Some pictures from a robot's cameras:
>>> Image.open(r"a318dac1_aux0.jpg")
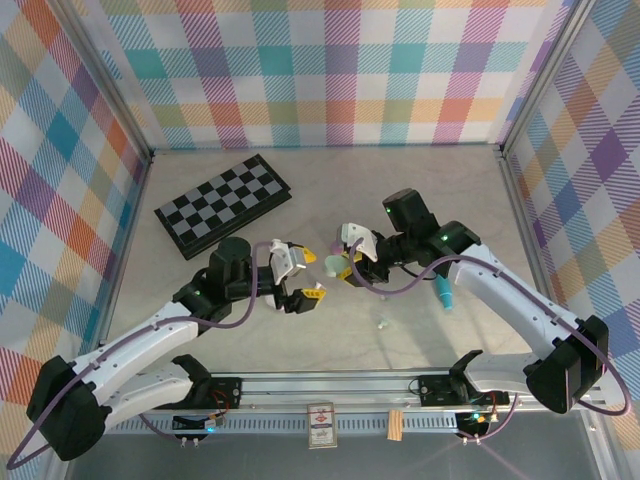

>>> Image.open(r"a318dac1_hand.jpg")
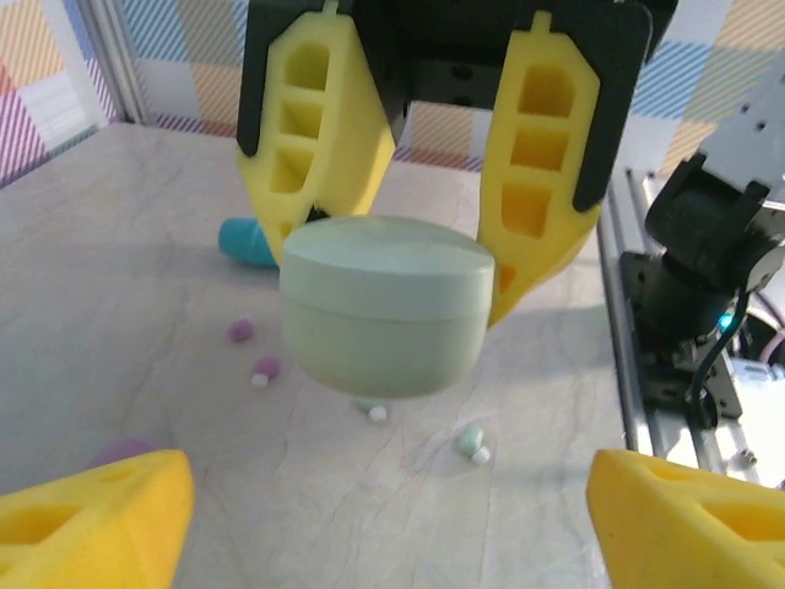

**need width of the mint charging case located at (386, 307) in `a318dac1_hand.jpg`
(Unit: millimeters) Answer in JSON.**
{"result_mm": 35}

